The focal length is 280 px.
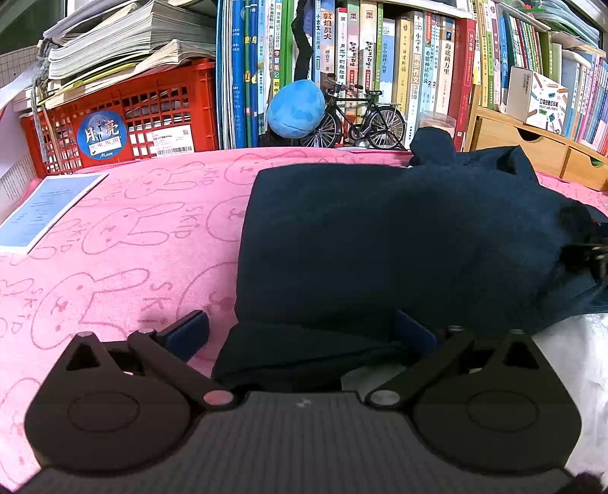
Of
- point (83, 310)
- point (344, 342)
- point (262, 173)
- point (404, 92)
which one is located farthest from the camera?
point (404, 92)

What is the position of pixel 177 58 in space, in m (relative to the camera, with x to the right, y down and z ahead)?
(-0.117, -0.175, 0.203)

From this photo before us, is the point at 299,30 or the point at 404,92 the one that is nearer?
the point at 299,30

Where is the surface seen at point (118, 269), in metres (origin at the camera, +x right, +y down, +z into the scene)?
(-0.138, 0.017, 0.180)

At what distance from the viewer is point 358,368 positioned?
4.58 inches

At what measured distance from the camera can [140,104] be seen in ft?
0.951

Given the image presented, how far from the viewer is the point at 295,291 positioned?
0.470 ft

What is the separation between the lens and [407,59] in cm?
32.3

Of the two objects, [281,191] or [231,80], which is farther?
[231,80]

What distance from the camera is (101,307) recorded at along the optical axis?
5.95 inches

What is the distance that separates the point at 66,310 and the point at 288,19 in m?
0.375

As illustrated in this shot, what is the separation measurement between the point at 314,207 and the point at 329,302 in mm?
74

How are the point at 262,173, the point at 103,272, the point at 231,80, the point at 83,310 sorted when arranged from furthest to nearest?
the point at 231,80 → the point at 262,173 → the point at 103,272 → the point at 83,310

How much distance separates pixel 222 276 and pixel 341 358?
9.8 centimetres

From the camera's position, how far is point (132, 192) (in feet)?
0.901

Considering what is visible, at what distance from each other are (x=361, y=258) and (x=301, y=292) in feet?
0.128

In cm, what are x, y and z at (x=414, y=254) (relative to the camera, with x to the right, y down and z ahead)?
(6.4, 0.5, 15.4)

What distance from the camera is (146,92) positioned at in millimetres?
280

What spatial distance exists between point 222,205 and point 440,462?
0.803ft

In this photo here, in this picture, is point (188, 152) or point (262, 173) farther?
point (188, 152)

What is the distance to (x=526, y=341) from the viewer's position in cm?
6.6

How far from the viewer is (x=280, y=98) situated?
297mm

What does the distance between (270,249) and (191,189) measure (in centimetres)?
15.4
